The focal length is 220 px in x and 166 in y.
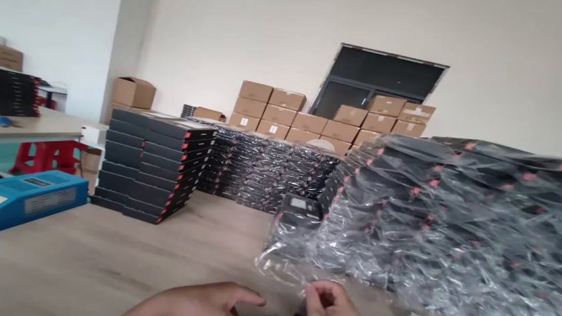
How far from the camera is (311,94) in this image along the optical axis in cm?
249.2

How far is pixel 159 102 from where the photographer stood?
9.613 ft

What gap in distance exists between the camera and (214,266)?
446 mm

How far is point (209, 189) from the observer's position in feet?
2.661

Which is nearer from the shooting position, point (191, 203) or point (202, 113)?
point (191, 203)

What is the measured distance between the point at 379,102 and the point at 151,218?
91.68 inches

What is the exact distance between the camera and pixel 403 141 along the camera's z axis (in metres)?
0.392

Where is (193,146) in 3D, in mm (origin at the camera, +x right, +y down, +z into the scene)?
(-208, -34, 508)

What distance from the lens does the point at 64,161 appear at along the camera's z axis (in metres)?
1.977

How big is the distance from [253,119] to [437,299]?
227.9 cm

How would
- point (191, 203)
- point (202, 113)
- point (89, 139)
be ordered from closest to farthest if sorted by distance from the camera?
point (191, 203) < point (89, 139) < point (202, 113)

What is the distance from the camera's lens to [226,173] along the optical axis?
0.781 metres

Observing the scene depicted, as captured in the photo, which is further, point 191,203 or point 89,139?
point 89,139

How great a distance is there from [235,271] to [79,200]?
1.552ft

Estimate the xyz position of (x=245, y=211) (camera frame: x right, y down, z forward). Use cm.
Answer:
(-12.7, 25.5, 75.5)

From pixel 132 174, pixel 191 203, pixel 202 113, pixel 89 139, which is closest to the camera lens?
pixel 132 174

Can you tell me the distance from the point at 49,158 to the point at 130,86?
4.778 feet

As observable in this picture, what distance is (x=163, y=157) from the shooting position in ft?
1.585

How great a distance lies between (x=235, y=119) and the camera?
254.0cm

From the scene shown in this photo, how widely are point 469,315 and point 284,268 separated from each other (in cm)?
43.8

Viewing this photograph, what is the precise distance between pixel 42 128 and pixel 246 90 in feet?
5.752

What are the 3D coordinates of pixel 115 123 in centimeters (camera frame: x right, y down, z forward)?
(-37.4, -10.4, 47.9)
